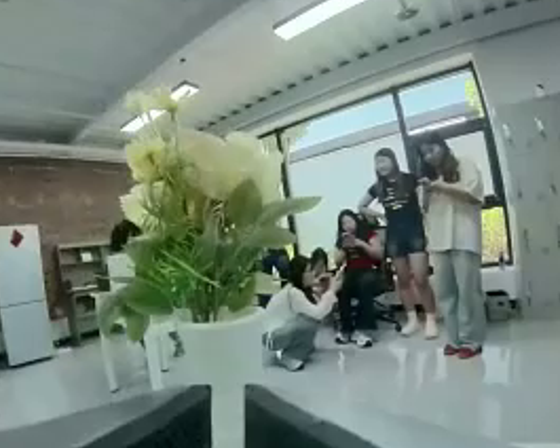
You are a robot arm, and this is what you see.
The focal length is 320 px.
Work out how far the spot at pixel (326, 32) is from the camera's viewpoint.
9.7 feet.

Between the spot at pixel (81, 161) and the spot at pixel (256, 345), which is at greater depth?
The spot at pixel (81, 161).

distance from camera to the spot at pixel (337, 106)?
13.4 feet.

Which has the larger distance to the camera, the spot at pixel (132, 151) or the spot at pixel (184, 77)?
The spot at pixel (184, 77).

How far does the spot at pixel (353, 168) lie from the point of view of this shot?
13.2 feet.

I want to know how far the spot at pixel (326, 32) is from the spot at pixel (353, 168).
5.5 feet.

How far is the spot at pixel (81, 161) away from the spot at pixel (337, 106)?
11.9 feet.

